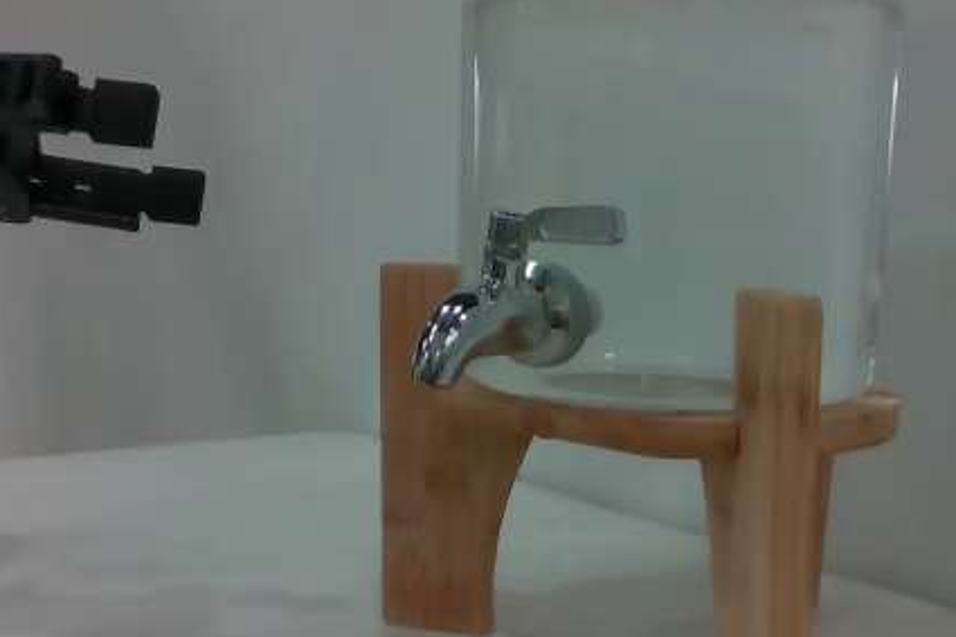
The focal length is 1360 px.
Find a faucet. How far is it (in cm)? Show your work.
Position in the image: (513, 302)
Opposite edges: (482, 272), (588, 336)
Size in the image = sqrt((588 - 482)^2 + (336 - 272)^2) = 124 px
True size: about 4.0 cm
Distance from the camera = focal length * true size / size in the image = 1360 * 4.0 / 124 = 43.9 cm
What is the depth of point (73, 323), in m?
1.109
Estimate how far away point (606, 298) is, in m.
0.434
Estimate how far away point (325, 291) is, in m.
0.890
